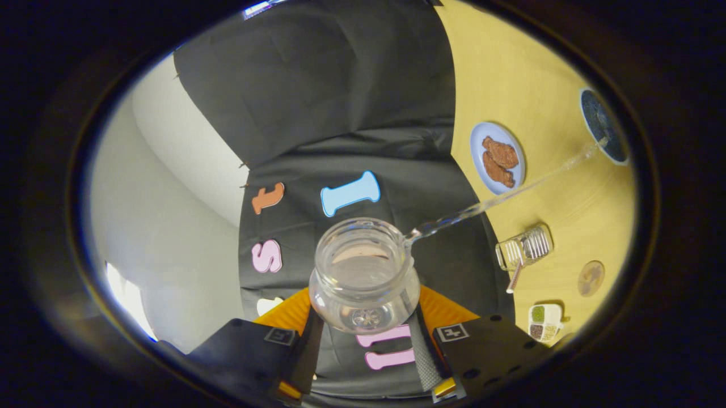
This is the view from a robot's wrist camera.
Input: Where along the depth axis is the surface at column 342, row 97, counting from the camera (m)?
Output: Around 0.766 metres.
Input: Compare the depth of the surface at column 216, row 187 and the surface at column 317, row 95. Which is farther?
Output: The surface at column 216, row 187.
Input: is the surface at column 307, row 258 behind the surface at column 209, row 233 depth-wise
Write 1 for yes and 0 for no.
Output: 0
